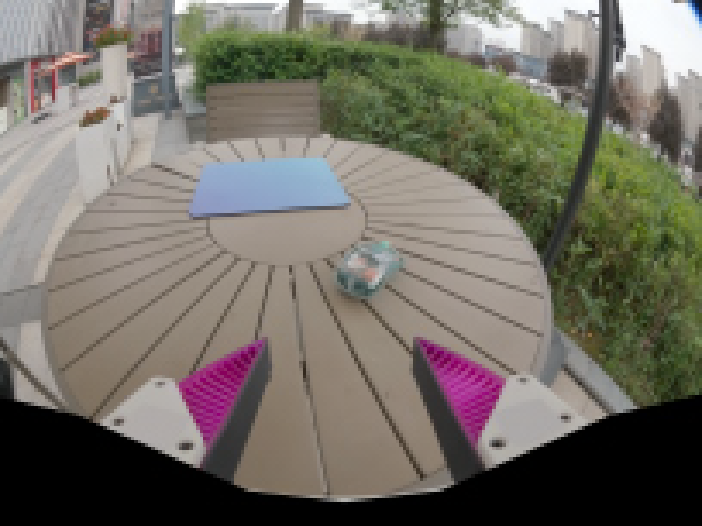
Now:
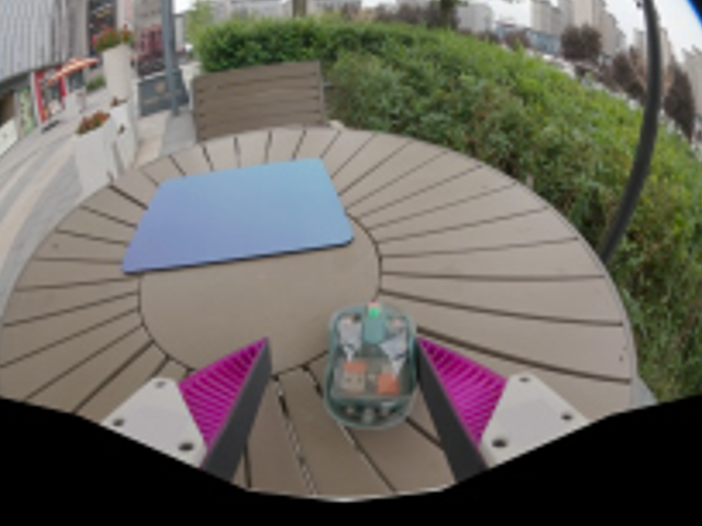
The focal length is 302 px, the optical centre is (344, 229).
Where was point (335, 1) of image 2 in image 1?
[325, 15]
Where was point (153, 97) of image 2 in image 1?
[146, 99]
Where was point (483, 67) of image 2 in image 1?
[462, 91]
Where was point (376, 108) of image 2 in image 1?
[360, 125]
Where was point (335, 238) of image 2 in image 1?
[336, 201]
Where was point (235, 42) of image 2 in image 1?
[232, 53]
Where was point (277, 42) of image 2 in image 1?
[270, 56]
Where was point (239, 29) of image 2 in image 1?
[236, 39]
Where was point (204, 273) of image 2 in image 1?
[255, 217]
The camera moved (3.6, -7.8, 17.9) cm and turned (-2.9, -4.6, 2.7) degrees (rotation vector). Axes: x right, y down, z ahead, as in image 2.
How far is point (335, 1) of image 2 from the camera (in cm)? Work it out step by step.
Same point in image 1: (325, 15)
Lens distortion: too large to triangulate
Depth by eye ≈ 423.6 cm
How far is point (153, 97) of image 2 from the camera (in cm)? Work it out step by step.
Same point in image 1: (146, 99)
Lens distortion: too large to triangulate
Depth by eye ≈ 385.4 cm
